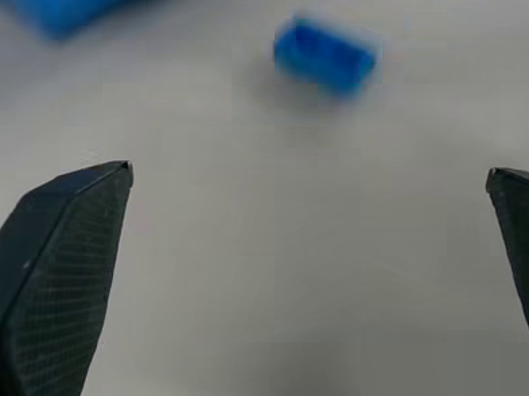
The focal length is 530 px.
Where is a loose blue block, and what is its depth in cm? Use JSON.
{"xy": [326, 57], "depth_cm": 16.6}
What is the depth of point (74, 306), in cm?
7.3
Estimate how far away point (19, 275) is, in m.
0.06
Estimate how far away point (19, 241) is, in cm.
6.6
